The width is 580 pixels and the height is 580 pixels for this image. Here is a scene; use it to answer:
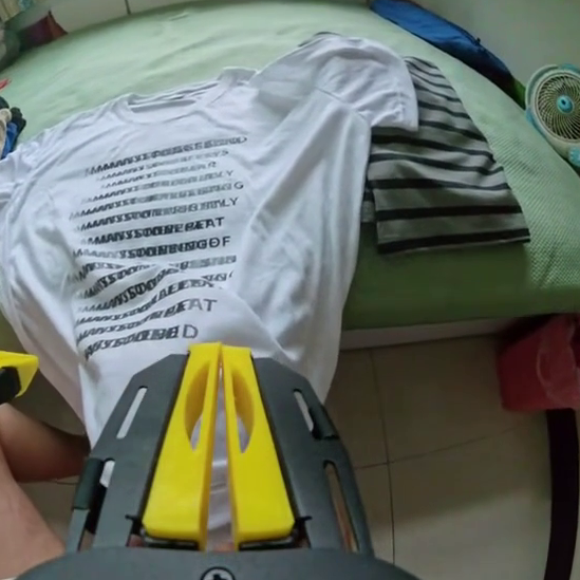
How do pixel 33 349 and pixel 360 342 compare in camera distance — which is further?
pixel 360 342

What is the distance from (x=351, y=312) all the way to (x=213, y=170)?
25.8cm

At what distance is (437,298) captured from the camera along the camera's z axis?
384mm

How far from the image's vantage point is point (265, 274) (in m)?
0.313

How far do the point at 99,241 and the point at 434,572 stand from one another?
3.563 feet

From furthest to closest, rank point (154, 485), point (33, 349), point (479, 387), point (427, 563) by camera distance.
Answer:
point (479, 387), point (427, 563), point (33, 349), point (154, 485)

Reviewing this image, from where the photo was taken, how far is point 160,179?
0.380 metres

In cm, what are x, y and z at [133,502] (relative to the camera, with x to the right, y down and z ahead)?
(-3.4, 4.7, 4.8)

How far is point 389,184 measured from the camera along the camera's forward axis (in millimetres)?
340

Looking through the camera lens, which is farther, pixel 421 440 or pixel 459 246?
pixel 421 440

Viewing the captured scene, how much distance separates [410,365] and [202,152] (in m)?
0.746

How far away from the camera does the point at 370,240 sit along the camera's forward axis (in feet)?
1.145

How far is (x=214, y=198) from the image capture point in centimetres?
36.0

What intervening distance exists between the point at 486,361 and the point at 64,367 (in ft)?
3.634

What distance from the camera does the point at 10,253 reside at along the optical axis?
317 mm

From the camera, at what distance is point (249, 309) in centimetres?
26.6

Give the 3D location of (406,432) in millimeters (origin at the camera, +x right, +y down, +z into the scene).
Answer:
(333, 363, 724)

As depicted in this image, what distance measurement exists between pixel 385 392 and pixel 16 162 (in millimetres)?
1003

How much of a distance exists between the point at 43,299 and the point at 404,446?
857 mm

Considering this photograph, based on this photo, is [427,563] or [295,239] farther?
[427,563]

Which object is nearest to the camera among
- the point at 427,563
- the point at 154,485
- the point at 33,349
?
the point at 154,485

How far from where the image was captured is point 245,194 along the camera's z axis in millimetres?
361

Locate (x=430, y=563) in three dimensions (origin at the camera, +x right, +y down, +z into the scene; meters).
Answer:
(0.447, 0.699, 0.551)
